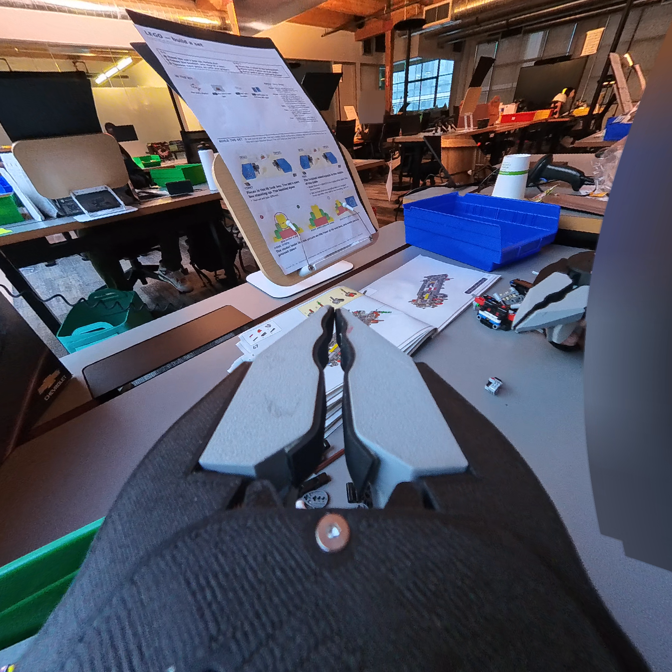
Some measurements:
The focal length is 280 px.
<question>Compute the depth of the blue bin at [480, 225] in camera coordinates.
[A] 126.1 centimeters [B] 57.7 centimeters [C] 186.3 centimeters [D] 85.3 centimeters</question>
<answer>B</answer>
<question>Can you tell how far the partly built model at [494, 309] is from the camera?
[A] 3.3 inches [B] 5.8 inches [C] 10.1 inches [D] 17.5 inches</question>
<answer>D</answer>
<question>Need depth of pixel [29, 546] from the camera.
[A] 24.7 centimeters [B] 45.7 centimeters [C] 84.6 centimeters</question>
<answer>A</answer>
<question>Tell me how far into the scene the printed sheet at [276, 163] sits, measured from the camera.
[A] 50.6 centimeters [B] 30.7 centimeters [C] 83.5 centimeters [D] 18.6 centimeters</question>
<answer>A</answer>
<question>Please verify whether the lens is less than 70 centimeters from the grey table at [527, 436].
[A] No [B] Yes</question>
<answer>B</answer>
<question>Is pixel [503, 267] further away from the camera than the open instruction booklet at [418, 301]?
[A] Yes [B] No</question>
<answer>A</answer>
